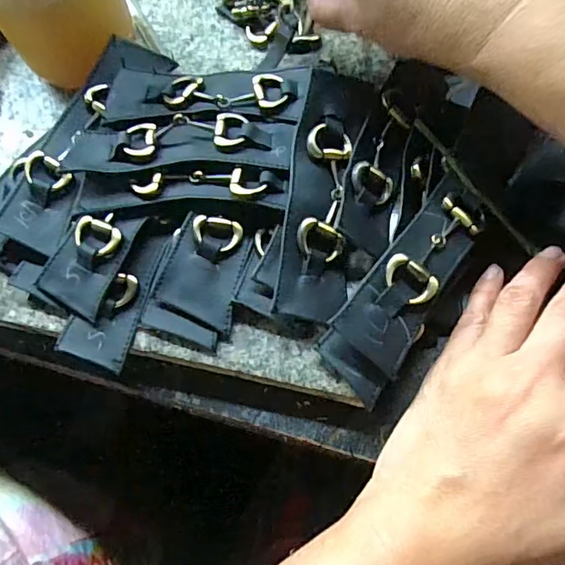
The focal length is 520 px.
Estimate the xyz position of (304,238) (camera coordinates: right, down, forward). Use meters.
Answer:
(0.011, -0.022, 0.254)

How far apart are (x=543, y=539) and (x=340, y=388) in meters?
0.10

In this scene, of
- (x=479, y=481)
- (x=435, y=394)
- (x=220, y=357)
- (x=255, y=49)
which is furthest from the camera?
(x=255, y=49)

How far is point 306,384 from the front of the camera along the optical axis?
0.25 meters

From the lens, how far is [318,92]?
27.2 centimetres

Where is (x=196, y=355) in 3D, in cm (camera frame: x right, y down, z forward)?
(-4.4, 3.7, 26.5)

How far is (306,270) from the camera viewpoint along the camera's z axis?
25.5 centimetres

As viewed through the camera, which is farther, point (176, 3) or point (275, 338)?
point (176, 3)

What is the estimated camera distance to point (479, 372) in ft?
0.75

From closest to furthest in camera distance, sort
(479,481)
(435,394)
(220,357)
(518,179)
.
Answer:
1. (479,481)
2. (435,394)
3. (220,357)
4. (518,179)

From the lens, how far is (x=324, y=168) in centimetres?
26.7

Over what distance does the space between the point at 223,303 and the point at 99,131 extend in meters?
0.12

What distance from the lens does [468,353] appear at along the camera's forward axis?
238mm

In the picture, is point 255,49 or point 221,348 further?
point 255,49

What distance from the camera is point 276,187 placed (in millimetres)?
268

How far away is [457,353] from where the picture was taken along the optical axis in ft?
0.80

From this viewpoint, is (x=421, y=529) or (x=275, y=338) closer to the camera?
(x=421, y=529)

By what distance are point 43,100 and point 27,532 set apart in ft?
0.94

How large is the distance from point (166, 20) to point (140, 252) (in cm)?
17.8

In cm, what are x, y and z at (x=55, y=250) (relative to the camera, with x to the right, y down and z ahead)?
(-12.1, -1.7, 27.8)

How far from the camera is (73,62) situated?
314 mm

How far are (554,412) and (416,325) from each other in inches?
2.66

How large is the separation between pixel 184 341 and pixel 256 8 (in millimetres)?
215
